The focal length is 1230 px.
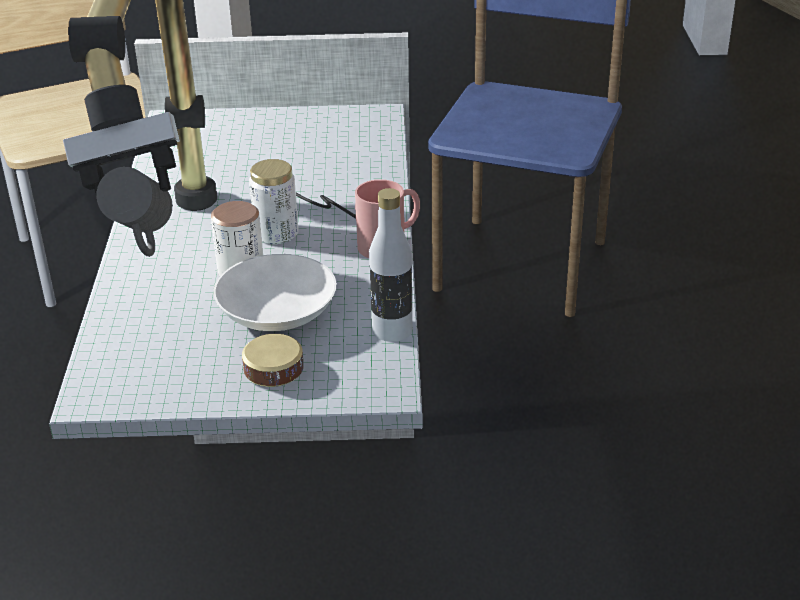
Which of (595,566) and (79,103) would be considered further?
(79,103)

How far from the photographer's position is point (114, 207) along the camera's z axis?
4.786 ft

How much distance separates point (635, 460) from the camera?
285.2 cm

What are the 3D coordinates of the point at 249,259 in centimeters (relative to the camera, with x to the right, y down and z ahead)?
(-23.2, -6.2, 188.9)

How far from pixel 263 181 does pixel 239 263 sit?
147mm

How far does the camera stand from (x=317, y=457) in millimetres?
2879

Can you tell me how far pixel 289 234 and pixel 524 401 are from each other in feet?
3.926

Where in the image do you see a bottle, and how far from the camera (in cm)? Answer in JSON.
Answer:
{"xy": [391, 273], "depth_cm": 171.8}

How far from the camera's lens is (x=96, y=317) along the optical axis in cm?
184.9

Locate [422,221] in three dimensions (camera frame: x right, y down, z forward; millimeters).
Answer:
(69, -240, 3741)

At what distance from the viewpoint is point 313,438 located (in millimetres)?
2924

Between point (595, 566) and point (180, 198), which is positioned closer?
point (180, 198)

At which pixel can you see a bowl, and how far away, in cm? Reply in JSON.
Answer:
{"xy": [275, 291], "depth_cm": 188.8}

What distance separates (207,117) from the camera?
239.2cm

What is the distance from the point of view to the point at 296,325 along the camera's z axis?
1774 mm

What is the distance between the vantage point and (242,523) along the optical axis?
2.708 m

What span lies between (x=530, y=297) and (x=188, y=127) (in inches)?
61.98

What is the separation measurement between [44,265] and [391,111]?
53.36 inches

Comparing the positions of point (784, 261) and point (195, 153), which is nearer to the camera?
point (195, 153)
